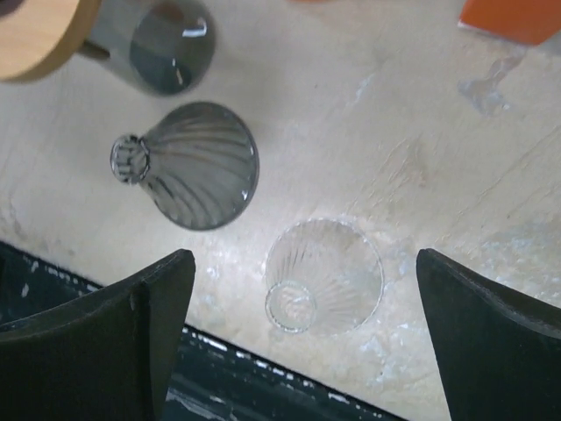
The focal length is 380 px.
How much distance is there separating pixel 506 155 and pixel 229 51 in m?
0.228

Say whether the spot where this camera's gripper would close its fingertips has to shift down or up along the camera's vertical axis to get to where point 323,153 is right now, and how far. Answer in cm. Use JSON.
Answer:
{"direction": "up", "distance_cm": 6.2}

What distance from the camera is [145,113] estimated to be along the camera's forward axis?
0.349 metres

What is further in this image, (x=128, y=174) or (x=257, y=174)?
(x=257, y=174)

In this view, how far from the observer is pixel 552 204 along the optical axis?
0.791 feet

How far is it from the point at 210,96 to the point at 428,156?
183mm

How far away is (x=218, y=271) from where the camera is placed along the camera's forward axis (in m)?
0.332

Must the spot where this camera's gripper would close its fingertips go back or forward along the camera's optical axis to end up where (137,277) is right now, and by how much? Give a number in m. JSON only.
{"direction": "back", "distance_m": 0.035}

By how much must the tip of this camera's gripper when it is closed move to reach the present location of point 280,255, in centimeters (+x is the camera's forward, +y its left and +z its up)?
(16.2, 0.9, -1.9)

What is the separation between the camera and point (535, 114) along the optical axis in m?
0.242

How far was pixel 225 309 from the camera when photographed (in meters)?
0.331

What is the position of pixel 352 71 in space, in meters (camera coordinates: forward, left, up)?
(0.283, -0.054, 0.104)

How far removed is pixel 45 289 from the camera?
398mm

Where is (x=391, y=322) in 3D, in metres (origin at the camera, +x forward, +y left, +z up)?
(0.283, -0.085, -0.085)

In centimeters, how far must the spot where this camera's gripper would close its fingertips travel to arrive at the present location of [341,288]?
15.7

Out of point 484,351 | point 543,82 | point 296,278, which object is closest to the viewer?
point 484,351

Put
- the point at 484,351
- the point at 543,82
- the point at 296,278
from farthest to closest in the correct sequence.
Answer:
the point at 296,278
the point at 543,82
the point at 484,351

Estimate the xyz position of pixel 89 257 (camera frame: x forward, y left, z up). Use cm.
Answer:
(38.0, 18.4, -4.6)

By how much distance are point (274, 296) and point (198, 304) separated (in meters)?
0.073

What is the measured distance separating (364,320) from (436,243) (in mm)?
81

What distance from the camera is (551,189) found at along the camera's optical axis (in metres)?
0.241

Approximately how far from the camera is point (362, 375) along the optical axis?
11.52 inches

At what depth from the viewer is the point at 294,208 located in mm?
305

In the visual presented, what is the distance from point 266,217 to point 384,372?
0.153 meters

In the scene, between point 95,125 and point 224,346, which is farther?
point 95,125

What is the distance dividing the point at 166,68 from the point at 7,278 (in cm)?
28.3
